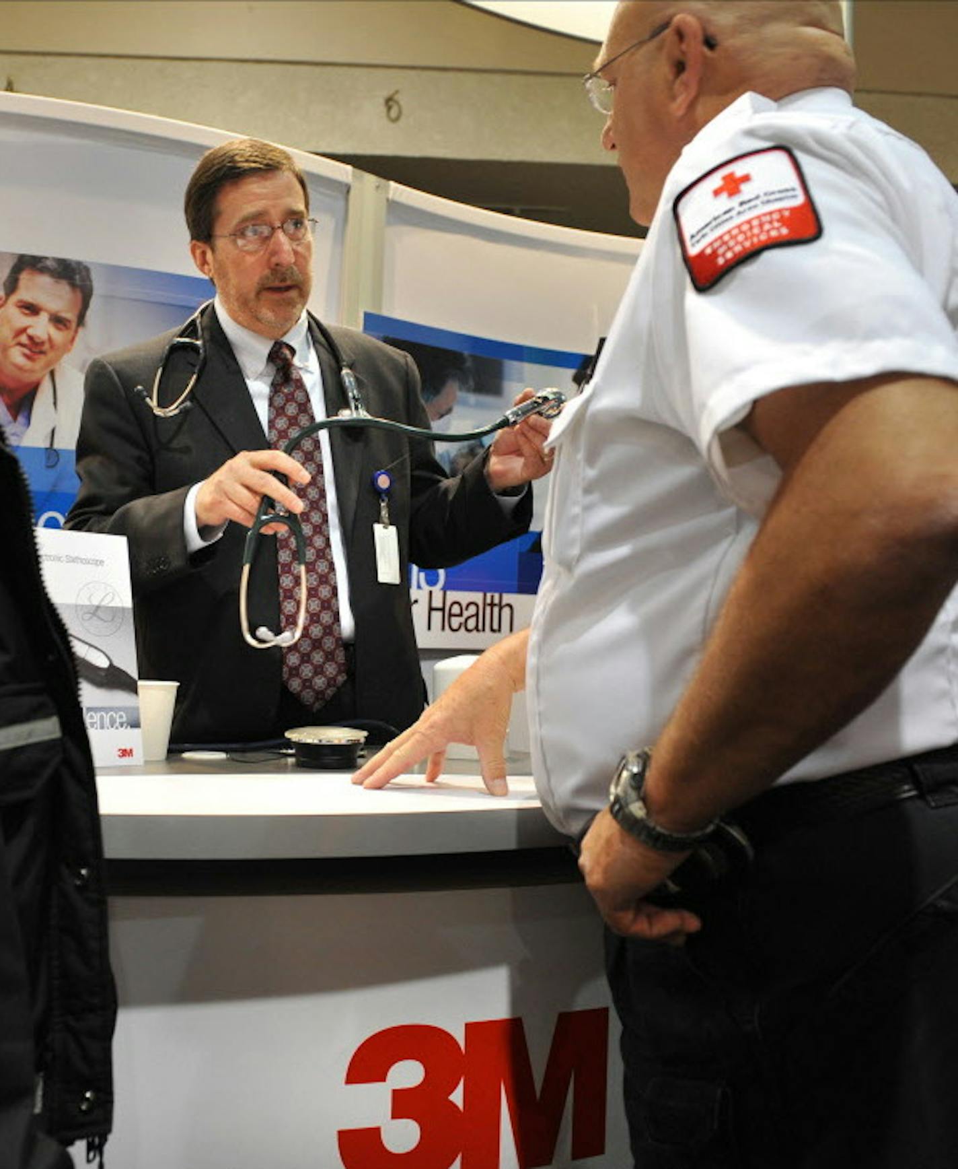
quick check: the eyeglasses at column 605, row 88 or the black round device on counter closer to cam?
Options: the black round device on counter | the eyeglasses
the eyeglasses
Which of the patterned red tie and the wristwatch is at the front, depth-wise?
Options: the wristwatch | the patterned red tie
the wristwatch
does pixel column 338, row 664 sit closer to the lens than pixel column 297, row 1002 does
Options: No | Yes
No
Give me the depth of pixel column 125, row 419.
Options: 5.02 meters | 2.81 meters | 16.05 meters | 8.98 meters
2.81 meters
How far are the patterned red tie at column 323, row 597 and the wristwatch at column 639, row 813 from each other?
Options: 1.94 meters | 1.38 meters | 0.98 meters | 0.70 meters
1.38 meters
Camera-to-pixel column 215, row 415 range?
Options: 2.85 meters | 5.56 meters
2.85 meters
